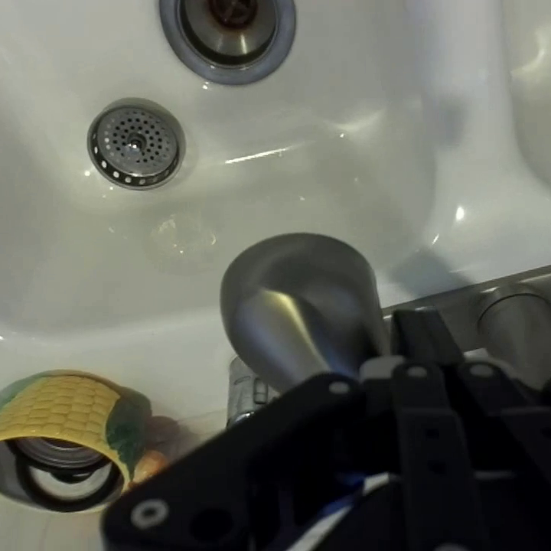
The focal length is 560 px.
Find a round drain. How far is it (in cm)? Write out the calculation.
Location: (135, 132)
Endpoints: (89, 146), (181, 146)
Apparent span = 181 − 89 = 92 px
Physical span ≈ 8.3 cm
Distance from the camera = focal length × physical span ÷ apparent span = 560 × 8.3 ÷ 92 = 50.5 cm
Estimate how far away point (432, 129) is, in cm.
37.1
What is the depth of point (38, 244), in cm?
48.8
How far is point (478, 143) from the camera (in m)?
0.367
